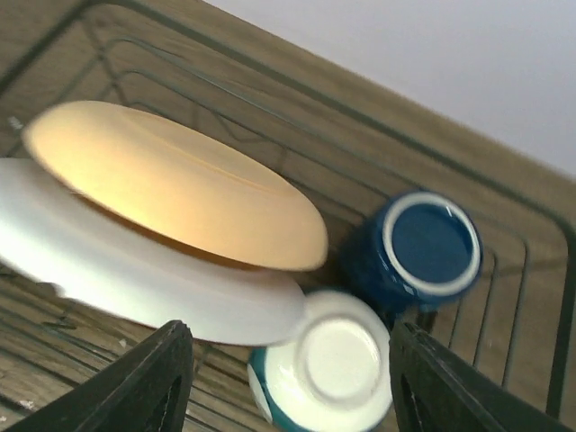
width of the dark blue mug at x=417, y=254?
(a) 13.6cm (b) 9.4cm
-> (b)
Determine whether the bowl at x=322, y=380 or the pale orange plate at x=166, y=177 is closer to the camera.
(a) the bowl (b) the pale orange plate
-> (b)
